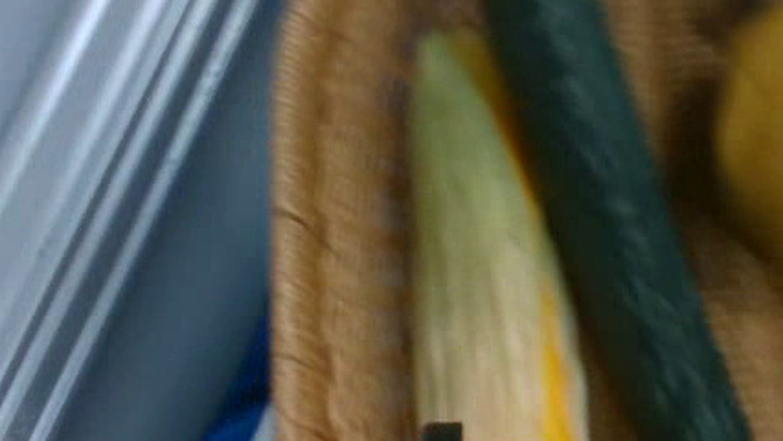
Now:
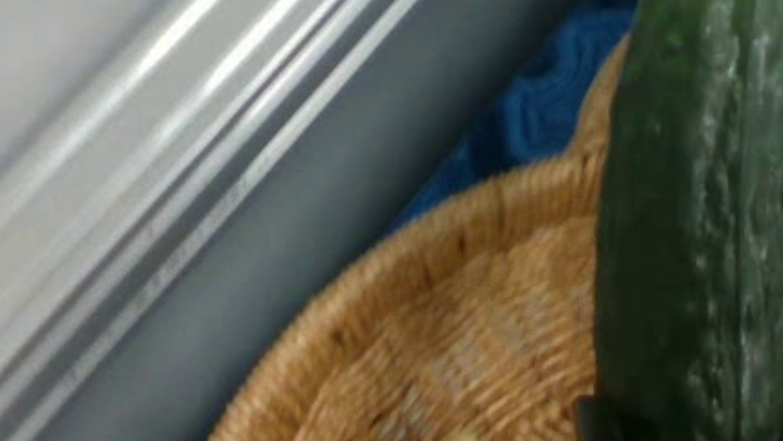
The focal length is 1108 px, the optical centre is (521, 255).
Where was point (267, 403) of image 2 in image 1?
[313, 17]
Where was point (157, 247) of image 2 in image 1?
[207, 39]
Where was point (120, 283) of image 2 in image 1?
[187, 74]
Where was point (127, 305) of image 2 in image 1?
[199, 95]
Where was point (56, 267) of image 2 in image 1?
[134, 66]
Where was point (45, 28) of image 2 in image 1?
out of view
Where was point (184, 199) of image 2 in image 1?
out of view
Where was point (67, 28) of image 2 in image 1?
out of view
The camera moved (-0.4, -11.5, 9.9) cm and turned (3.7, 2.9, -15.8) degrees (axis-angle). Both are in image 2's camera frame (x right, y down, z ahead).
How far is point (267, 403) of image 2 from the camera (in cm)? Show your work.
Match in image 1: (313, 17)
Lens distortion: small
Without the rotation = (313, 17) rotated by (-3.7, -2.9, 15.8) degrees = (321, 33)
Parallax in y = 33 − 403 = -370 px
Pixels from centre = 33 − 255 = -222 px
Depth = (focal length × move down − pixels from centre × move ahead) ÷ parallax = (1108 × (-11.5) − (-222) × 9.9) ÷ (-370) = (-12742 − (-2197.8)) ÷ (-370) = -10544.2 ÷ (-370) = 28.5 cm
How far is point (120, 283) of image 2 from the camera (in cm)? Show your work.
Match in image 1: (187, 74)
Lens distortion: small
Without the rotation = (187, 74) rotated by (-3.7, -2.9, 15.8) degrees = (182, 52)
Parallax in y = 52 − 283 = -231 px
Pixels from centre = 52 − 255 = -203 px
Depth = (focal length × move down − pixels from centre × move ahead) ÷ parallax = (1108 × (-11.5) − (-203) × 9.9) ÷ (-231) = (-12742 − (-2009.7)) ÷ (-231) = -10732.3 ÷ (-231) = 46.5 cm
